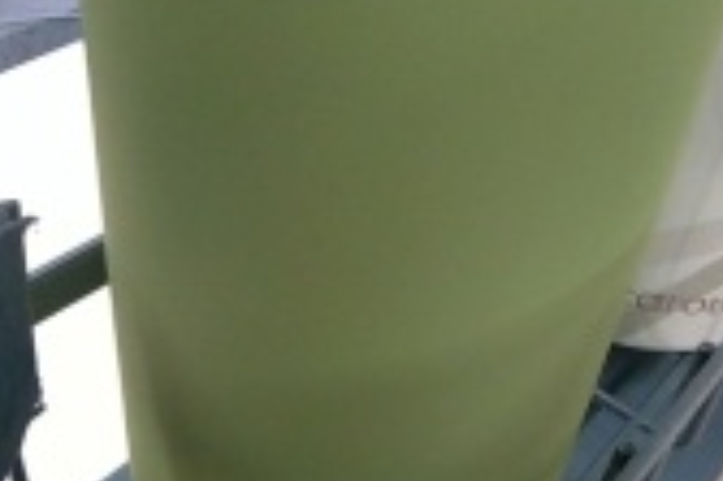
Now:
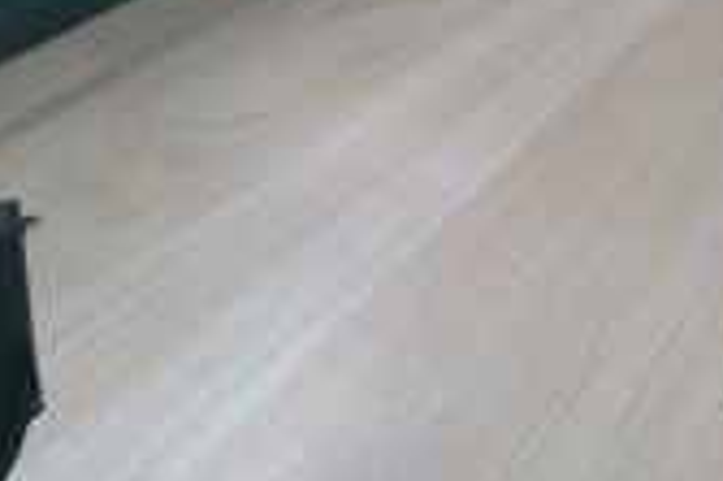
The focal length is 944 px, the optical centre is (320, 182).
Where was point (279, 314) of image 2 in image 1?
out of view
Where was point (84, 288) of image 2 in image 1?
out of view
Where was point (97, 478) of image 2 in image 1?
out of view
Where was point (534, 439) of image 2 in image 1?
out of view
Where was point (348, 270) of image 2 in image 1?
out of view
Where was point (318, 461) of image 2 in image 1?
out of view
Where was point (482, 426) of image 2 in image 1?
out of view
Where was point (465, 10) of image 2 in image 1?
out of view
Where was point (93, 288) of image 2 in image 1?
out of view
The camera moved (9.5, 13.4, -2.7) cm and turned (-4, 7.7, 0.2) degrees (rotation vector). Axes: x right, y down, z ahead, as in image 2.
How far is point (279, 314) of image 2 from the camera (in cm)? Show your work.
Same point in image 1: out of view, so can't triangulate
Depth ~ 18.6 cm
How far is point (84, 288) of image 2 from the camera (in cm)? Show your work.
Same point in image 1: out of view, so can't triangulate
Depth ~ 18.4 cm
